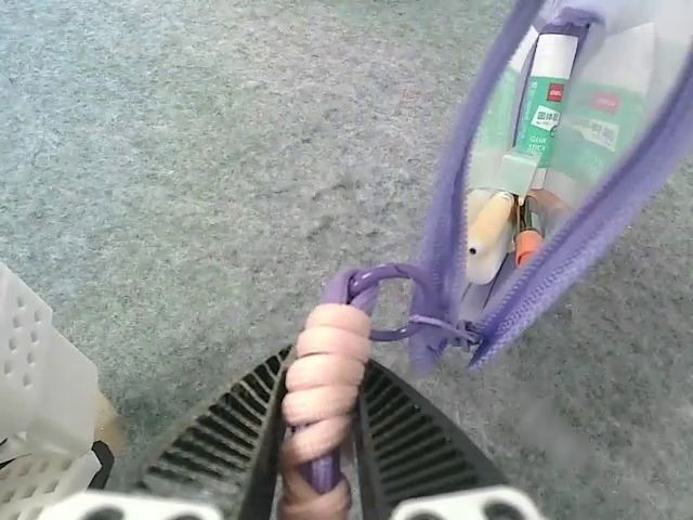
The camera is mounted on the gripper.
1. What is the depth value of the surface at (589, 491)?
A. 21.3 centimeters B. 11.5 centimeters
A
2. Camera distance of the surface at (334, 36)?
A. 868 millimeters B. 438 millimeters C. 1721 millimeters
B
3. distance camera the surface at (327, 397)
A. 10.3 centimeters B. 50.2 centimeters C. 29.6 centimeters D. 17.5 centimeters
A
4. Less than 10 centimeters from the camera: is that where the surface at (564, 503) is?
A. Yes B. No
B
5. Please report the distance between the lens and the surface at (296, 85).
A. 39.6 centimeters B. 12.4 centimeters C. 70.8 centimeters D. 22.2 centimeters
A
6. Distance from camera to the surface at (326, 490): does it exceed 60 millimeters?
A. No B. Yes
B
